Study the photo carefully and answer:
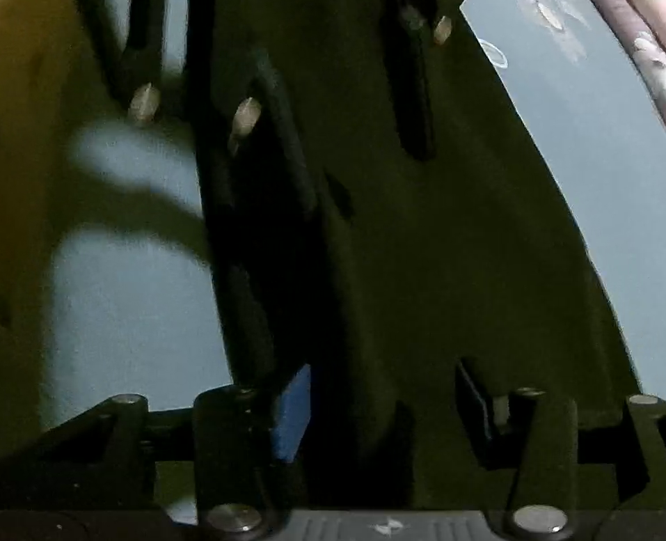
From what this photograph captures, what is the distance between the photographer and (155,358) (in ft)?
0.499

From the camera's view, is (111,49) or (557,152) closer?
(111,49)

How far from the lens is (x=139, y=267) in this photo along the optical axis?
16.2cm

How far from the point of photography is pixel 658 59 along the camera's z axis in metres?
0.975

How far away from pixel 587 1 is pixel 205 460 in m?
1.307

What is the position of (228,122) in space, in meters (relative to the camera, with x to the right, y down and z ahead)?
(-0.023, -0.032, 0.108)

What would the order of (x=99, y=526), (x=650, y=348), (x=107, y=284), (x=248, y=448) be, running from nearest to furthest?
1. (x=99, y=526)
2. (x=248, y=448)
3. (x=107, y=284)
4. (x=650, y=348)

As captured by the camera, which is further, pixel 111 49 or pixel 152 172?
pixel 152 172

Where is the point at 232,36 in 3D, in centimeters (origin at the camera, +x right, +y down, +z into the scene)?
(-2.2, -4.9, 10.0)

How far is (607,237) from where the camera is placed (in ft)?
1.268

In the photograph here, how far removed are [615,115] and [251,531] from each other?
2.382ft

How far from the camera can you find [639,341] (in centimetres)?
34.5

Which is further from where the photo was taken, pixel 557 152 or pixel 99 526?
pixel 557 152

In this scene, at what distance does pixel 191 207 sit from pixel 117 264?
3.6 centimetres

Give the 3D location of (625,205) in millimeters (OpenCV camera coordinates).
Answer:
(293, -65, 461)

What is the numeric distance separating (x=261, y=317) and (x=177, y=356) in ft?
0.099

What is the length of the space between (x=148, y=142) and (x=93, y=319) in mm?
71

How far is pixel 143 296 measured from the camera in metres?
0.158

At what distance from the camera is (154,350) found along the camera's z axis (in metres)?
0.153

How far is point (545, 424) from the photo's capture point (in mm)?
78

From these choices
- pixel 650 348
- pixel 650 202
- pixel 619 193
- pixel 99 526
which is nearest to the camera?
pixel 99 526

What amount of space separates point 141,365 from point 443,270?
118 mm

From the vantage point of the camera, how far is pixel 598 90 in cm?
61.4
